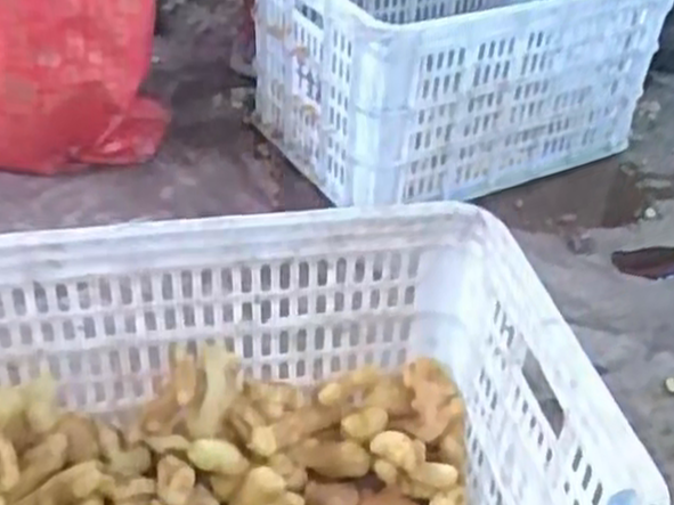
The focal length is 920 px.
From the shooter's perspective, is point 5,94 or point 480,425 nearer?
point 480,425

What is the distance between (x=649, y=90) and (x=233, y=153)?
692 mm

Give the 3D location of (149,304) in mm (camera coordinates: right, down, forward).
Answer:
(-154, 44, 763)

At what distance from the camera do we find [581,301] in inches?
43.45

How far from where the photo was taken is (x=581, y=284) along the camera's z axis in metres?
1.129

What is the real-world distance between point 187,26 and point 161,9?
64 mm

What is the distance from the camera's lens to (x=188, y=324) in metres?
0.792

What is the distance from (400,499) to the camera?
834 millimetres

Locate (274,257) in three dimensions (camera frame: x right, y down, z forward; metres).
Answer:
(-0.051, 0.004, 0.761)

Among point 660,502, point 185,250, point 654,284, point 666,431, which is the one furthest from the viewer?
point 654,284

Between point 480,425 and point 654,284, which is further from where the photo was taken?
point 654,284

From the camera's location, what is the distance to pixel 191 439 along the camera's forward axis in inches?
31.60

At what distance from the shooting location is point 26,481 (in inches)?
30.05

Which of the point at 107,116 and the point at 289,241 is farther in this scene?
the point at 107,116

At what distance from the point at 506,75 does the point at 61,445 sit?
2.330 ft

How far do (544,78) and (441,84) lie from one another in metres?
0.161

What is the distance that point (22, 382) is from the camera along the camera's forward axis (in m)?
0.782

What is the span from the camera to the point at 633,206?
1.267 m

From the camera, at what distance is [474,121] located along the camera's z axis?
46.92 inches

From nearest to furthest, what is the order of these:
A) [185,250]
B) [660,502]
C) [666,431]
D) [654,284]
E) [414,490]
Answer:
[660,502], [185,250], [414,490], [666,431], [654,284]

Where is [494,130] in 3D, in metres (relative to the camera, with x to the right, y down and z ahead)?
(0.209, -0.161, 1.218)

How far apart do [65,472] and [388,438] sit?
28.0 cm

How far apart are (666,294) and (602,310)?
9.5 centimetres
